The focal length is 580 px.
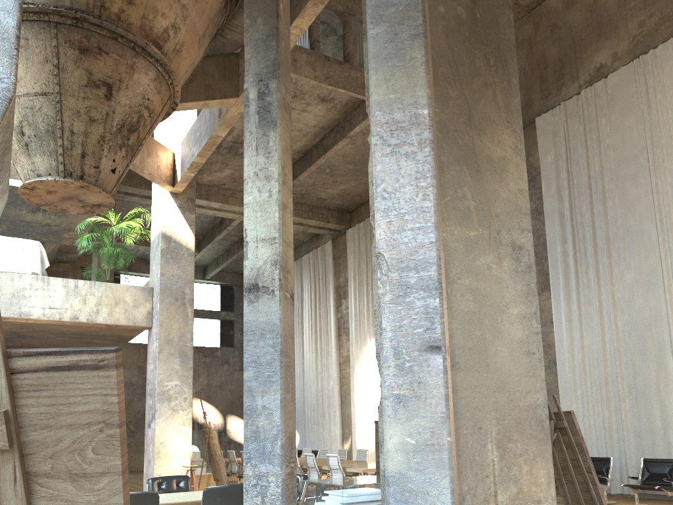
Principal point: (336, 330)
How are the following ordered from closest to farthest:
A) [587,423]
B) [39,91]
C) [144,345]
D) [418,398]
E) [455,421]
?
[418,398]
[455,421]
[39,91]
[587,423]
[144,345]

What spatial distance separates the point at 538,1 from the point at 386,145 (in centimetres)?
1378

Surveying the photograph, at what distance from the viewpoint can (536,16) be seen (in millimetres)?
14212

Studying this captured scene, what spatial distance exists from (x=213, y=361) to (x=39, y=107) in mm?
23121

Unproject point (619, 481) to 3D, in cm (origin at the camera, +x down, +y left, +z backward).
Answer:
(299, -560, -1144)

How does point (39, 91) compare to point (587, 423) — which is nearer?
point (39, 91)

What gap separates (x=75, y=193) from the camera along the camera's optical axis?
5.33m

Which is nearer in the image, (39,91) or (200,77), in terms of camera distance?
(39,91)

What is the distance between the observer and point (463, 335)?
3.93 m

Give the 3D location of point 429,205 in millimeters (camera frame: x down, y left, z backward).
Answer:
(-638, -474, -2944)

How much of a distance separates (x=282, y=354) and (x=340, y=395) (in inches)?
660

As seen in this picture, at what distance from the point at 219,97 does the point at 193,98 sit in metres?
0.35

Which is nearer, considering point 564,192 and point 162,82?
point 162,82

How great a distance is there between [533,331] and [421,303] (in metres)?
1.77

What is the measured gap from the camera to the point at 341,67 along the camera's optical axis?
12704mm

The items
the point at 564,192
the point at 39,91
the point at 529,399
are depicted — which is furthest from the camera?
the point at 564,192

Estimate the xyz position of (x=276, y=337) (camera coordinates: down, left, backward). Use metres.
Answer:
(0.05, 0.46, -4.44)

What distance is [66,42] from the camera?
4841mm

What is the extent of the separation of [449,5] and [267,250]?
7.67ft

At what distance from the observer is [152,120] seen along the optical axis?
570 centimetres

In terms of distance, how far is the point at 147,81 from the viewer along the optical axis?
212 inches

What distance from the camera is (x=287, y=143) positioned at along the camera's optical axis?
16.1ft

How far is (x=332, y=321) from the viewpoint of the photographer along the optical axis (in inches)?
848
